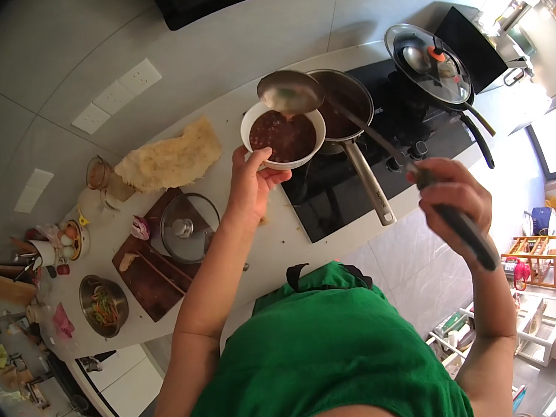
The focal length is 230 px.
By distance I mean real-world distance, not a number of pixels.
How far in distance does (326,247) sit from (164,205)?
473mm

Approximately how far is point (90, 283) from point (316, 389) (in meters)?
0.791

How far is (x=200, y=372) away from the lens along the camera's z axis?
0.201 m

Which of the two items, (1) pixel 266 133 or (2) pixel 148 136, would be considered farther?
(2) pixel 148 136

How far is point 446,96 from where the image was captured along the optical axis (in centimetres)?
48.8

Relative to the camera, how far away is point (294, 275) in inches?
16.64

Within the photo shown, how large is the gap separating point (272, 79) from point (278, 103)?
0.043 meters

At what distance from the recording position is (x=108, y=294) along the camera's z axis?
558 millimetres

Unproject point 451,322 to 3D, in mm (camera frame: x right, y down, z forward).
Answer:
(1334, 880, 1192)

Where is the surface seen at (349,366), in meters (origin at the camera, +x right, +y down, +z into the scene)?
(0.068, 0.154, 0.172)

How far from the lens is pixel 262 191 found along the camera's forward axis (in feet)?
1.262

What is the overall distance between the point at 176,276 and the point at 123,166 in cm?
34.3

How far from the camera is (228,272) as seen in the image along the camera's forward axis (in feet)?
1.033

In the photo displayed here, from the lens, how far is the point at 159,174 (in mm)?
506

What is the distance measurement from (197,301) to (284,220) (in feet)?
1.128

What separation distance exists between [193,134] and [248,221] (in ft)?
1.379

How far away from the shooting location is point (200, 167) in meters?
0.564

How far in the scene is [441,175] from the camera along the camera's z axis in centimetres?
17.2

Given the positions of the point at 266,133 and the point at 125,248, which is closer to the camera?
the point at 266,133

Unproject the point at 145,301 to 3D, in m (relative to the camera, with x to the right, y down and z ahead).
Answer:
(-0.412, 0.287, 0.573)
